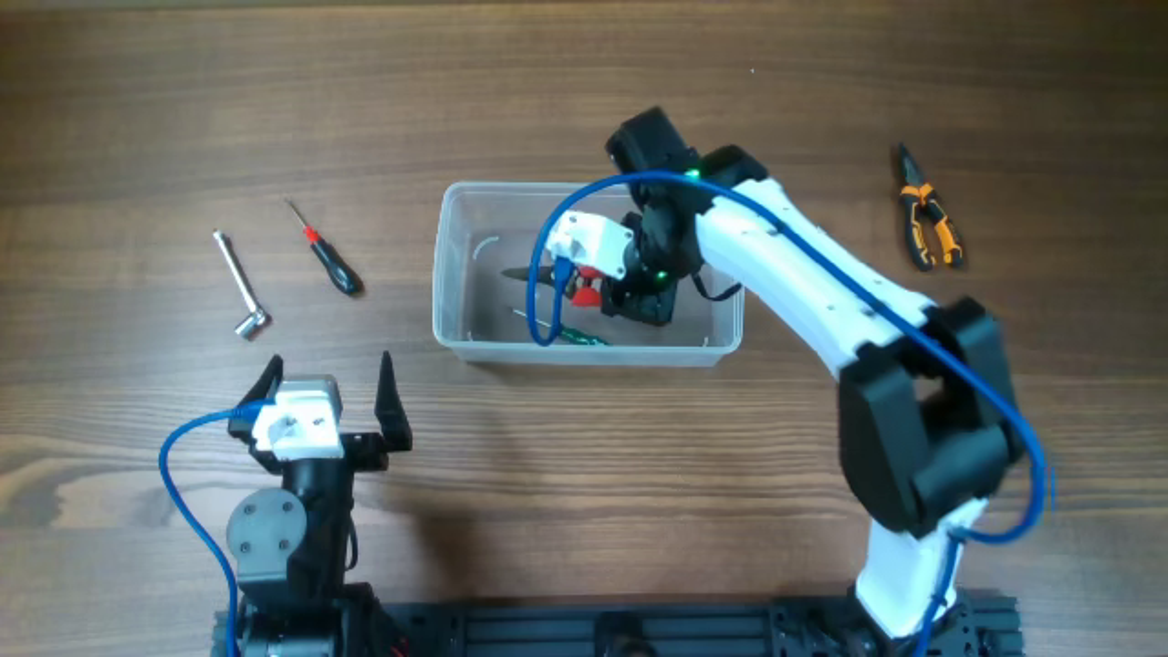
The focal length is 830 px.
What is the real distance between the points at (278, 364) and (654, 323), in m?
0.345
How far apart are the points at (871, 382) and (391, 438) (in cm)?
42.6
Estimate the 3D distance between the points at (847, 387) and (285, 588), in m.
0.397
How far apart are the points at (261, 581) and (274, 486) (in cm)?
6.6
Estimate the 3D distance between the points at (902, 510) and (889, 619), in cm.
21.7
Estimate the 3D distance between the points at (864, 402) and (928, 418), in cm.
6.9
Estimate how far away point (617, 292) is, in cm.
76.8
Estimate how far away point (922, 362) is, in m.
0.512
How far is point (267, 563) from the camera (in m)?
0.572
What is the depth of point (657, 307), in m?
0.779
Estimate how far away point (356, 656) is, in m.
0.640
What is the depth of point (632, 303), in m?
0.770
